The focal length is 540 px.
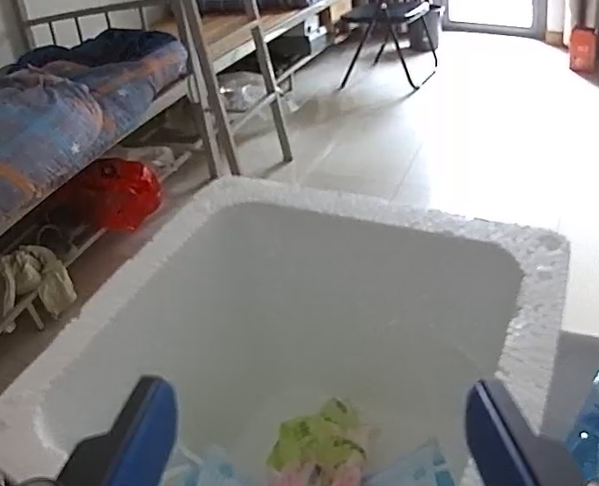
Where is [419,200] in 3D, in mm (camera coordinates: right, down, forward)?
(423, -150, 1881)

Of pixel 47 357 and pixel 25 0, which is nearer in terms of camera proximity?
pixel 47 357

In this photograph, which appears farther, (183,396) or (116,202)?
(116,202)

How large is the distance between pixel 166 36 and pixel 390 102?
123.2cm

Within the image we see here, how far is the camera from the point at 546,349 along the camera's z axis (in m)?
0.162

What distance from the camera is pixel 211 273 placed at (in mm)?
253

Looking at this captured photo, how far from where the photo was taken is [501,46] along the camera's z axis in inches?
124.89

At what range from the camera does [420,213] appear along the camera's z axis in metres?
0.230

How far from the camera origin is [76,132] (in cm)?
125.2

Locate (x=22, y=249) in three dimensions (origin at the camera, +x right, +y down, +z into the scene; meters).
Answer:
(-0.882, 0.018, 1.559)

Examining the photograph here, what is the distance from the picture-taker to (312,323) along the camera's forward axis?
0.271 m

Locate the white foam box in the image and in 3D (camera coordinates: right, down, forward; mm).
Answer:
(538, 281), at (89, 14, 187)

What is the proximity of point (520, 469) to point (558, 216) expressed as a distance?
184.8 centimetres

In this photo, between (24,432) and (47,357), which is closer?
(24,432)

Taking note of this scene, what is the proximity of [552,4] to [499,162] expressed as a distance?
1.869m

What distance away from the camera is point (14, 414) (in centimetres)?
16.8

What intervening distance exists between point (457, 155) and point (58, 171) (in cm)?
153.2

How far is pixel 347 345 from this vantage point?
0.269 meters
